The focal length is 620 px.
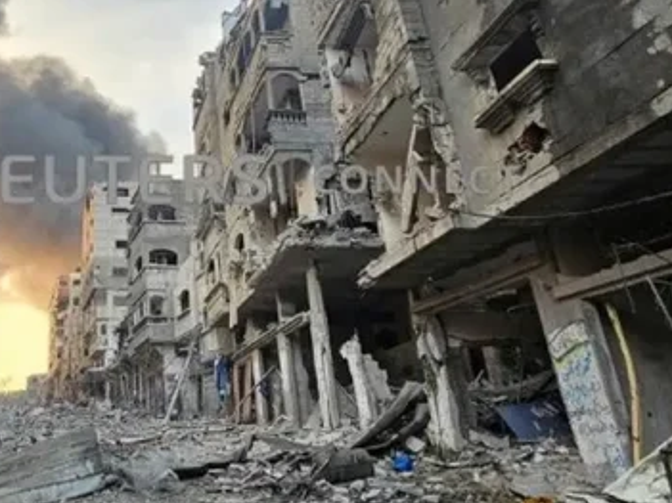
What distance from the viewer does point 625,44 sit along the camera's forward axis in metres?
7.66

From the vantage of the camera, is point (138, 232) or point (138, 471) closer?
point (138, 471)

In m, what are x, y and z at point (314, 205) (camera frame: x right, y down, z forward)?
(-0.73, -1.34, 17.97)

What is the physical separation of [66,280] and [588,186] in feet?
242

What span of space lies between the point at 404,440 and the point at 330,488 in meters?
3.14

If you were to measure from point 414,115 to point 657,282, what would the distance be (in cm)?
439

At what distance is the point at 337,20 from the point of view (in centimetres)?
1375

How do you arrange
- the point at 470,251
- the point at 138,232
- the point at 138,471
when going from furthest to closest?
the point at 138,232, the point at 470,251, the point at 138,471

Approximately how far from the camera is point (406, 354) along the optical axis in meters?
18.9

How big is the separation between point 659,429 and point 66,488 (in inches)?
310

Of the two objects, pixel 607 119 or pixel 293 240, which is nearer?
pixel 607 119

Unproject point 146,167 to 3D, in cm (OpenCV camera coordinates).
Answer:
(-1138, -499, 3543)

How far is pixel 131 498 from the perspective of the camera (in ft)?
28.9

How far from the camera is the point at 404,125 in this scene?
12.3 meters

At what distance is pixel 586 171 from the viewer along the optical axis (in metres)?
8.04

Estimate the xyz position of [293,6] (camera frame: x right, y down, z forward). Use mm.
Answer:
(-1560, -8844, 21819)

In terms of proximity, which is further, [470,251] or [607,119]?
[470,251]

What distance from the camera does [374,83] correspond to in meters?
12.5

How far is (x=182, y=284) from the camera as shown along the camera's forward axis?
32.8 meters

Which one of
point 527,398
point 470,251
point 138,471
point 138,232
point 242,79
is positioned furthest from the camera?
point 138,232

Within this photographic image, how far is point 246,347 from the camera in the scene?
22.5 metres

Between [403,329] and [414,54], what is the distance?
465 inches

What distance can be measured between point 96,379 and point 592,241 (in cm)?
4942
